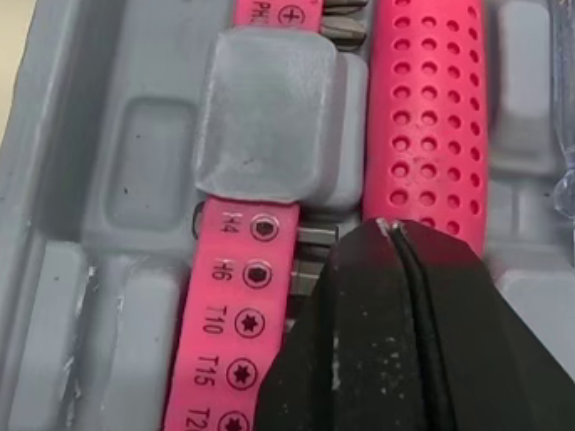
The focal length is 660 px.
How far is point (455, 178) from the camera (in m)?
0.112
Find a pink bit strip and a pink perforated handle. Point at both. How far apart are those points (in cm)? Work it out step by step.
Pink bit strip: at (237, 337), depth: about 10.5 cm
Pink perforated handle: at (429, 34), depth: about 11.7 cm
Difference across the image: about 6.1 cm
Depth difference = 11.7 - 10.5 = 1.2 cm
Total distance = sqrt(difference across the image^2 + depth difference^2) = sqrt(6.1^2 + 1.2^2) = 6.2 cm
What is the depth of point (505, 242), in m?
0.116
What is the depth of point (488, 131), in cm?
12.3
